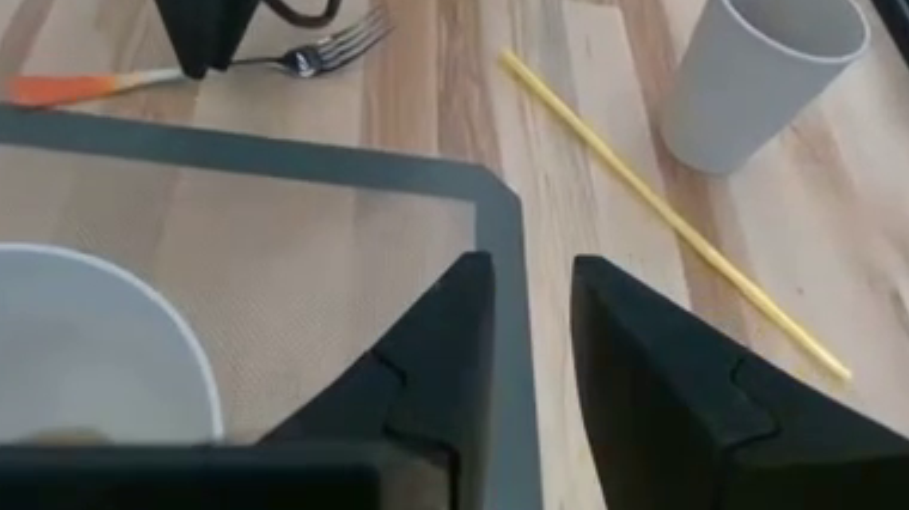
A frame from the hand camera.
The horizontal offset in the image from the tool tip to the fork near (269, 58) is twelve centimetres to the left.
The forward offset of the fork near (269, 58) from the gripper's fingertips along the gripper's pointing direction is thirty-four centimetres.
